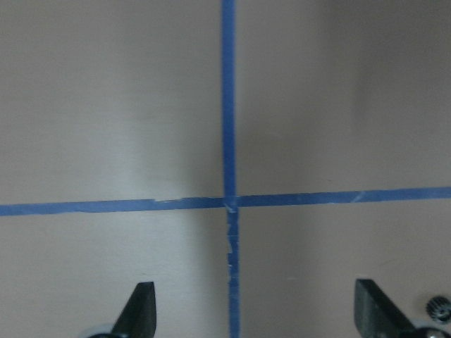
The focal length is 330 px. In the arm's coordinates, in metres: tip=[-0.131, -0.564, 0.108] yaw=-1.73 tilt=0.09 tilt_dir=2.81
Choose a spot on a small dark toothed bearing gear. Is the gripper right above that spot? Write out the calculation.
Small dark toothed bearing gear: pixel (439, 305)
Spot straight below the gripper: (245, 211)
Gap right in the image ≈ 0.172 m
Gap up in the image ≈ -0.092 m
Image right, in the arm's axes = (cos(yaw), sin(yaw)) = (cos(-1.73), sin(-1.73)) = (-0.159, -0.987)
Image up, in the arm's axes = (-sin(yaw), cos(yaw)) = (0.987, -0.159)
Move = gap right × image right + gap up × image up = 0.172 × (-0.159, -0.987) + (-0.092) × (0.987, -0.159) = (-0.118, -0.155) m
Target = tip + move = (-0.131, -0.564) + (-0.118, -0.155) = (-0.249, -0.719) m
Distance to move = √((-0.118)² + (-0.155)²) = 0.195 m
Lined up (within 0.02 m)? 0.195 ≥ 0.02, so no
